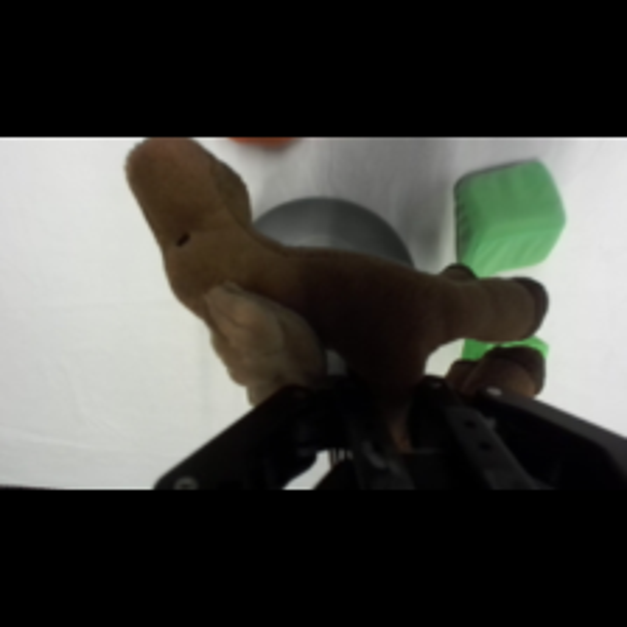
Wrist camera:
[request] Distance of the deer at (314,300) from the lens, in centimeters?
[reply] 12.4
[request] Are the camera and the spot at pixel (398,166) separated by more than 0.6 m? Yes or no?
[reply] no
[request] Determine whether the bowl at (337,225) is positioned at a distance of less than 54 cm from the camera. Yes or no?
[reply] yes
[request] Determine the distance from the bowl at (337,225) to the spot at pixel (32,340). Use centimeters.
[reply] 39.2
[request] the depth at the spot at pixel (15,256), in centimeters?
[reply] 37.5
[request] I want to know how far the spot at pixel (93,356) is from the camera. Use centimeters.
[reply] 41.4
